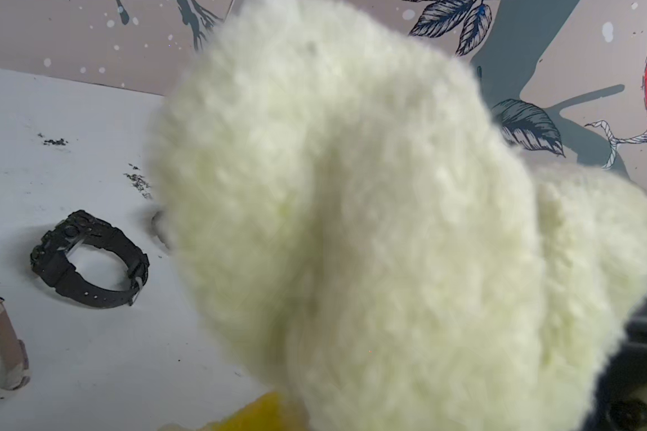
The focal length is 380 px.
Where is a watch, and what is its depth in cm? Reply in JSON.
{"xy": [85, 229], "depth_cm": 31.4}
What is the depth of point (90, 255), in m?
0.35
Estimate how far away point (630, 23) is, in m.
0.53
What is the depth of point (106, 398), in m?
0.28
